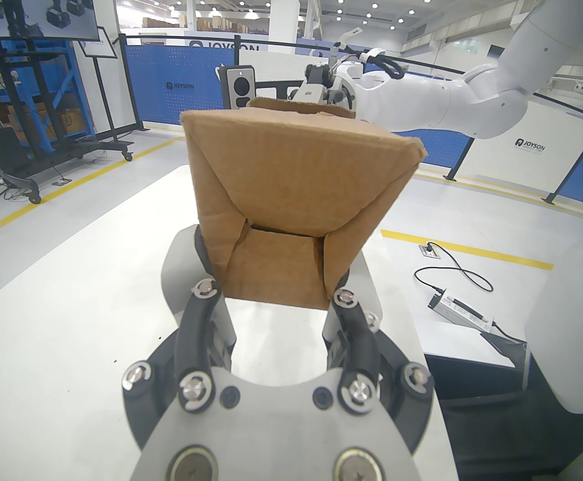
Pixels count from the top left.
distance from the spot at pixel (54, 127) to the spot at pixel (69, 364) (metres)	2.665
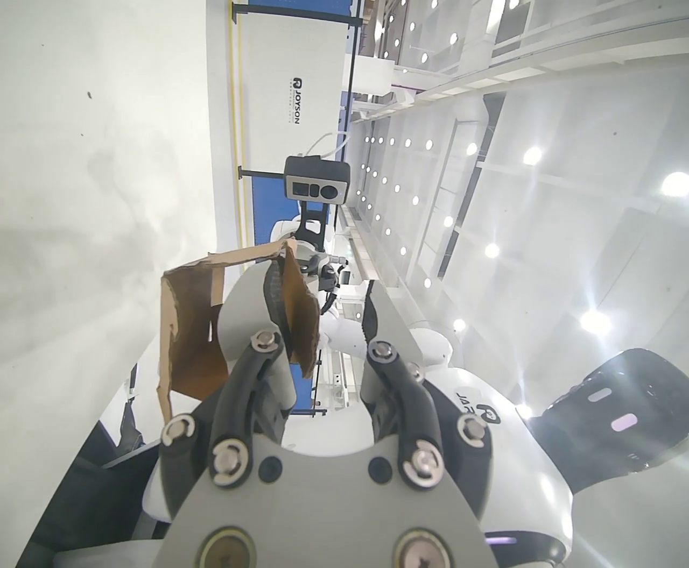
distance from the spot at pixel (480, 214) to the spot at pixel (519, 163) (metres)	1.101
